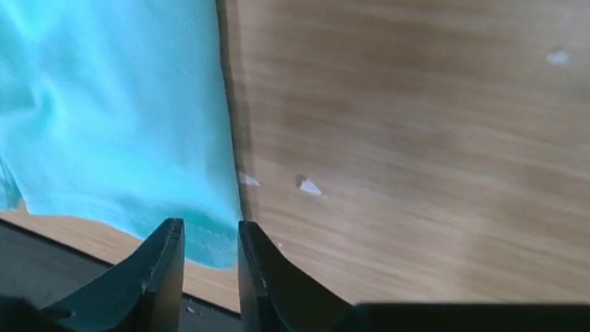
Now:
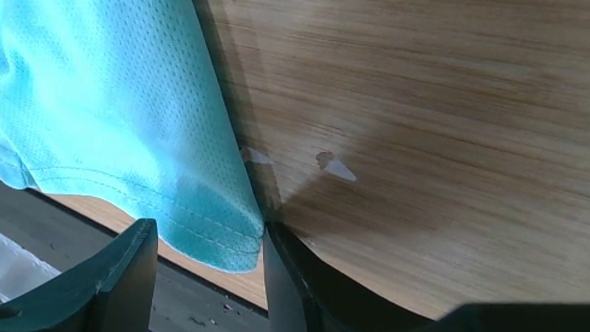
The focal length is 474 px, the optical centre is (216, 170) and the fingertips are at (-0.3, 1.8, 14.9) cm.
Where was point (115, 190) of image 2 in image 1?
[107, 209]
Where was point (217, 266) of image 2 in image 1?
[208, 265]
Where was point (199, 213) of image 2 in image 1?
[194, 224]
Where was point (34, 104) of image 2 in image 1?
[44, 136]
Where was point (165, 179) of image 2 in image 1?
[164, 198]
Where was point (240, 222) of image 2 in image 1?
[228, 230]
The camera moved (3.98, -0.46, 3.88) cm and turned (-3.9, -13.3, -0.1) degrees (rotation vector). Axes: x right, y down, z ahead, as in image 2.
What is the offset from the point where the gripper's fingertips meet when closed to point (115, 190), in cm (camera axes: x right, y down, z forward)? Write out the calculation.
Same point in image 1: (107, 209)
Lens distortion: small
Corrected for the turn = (107, 209) rotated by (3.9, 13.3, 0.1) degrees = (219, 176)
Disparity in x = 219 - 115 = 104 px
Pixels from centre = 219 - 216 = 3 px
Depth = (focal length * move right - pixels from centre * move ahead) / disparity = (474 * 3.98 - 3 * 3.88) / 104 = (1886.52 - 11.64) / 104 = 1874.88 / 104 = 18.0 cm
Right of the camera = (x - centre x) * depth / focal length = (115 - 216) * 18.0 / 474 = -3.8 cm
Down from the camera = (y - centre y) * depth / focal length = (190 - 170) * 18.0 / 474 = 0.8 cm
Offset = (right, down, depth) - fingertips = (-3.8, 0.8, 18.0) - (-0.3, 1.8, 14.9) = (-3.5, -1.0, 3.1) cm
If I closed now, would that point be between the fingertips? no
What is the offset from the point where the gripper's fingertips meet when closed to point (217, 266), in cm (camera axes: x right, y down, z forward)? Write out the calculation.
Same point in image 1: (208, 265)
Lens distortion: small
Corrected for the turn = (208, 265) rotated by (3.9, 13.3, 0.1) degrees = (319, 234)
Disparity in x = 319 - 217 = 102 px
Pixels from centre = 319 - 216 = 103 px
Depth = (focal length * move right - pixels from centre * move ahead) / disparity = (474 * 3.98 - 103 * 3.88) / 102 = (1886.52 - 399.64) / 102 = 1486.88 / 102 = 14.6 cm
Right of the camera = (x - centre x) * depth / focal length = (217 - 216) * 14.6 / 474 = 0.0 cm
Down from the camera = (y - centre y) * depth / focal length = (266 - 170) * 14.6 / 474 = 3.0 cm
Offset = (right, down, depth) - fingertips = (0.0, 3.0, 14.6) - (-0.3, 1.8, 14.9) = (0.3, 1.2, -0.3) cm
If I closed now, would that point be between the fingertips? yes
